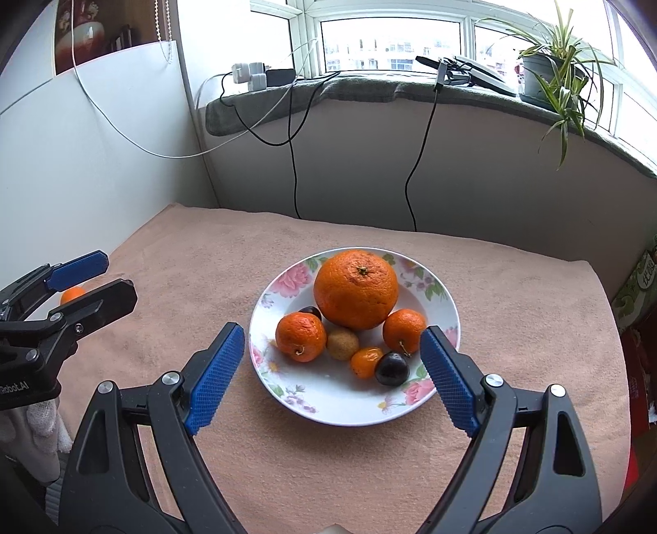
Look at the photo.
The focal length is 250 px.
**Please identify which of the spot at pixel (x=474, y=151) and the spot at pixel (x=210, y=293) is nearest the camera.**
spot at pixel (x=210, y=293)

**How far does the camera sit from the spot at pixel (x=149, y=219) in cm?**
43.4

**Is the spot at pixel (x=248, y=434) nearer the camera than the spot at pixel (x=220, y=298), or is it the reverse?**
spot at pixel (x=248, y=434)

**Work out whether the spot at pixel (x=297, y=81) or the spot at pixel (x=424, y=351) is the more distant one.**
spot at pixel (x=297, y=81)

